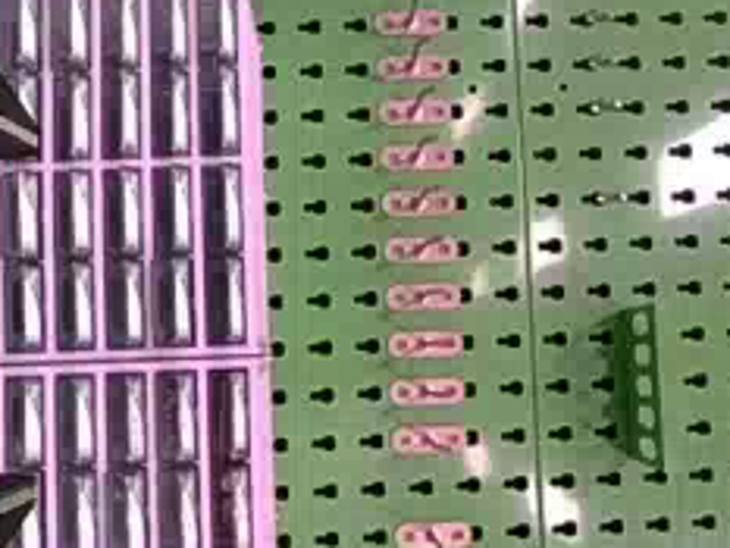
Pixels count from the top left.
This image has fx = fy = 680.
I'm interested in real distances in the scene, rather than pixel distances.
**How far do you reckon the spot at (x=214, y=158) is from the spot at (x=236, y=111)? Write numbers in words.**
four centimetres

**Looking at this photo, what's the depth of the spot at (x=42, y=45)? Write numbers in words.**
fifty-six centimetres

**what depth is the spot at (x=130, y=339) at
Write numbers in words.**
fifty-five centimetres

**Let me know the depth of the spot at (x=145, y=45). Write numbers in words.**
fifty-seven centimetres

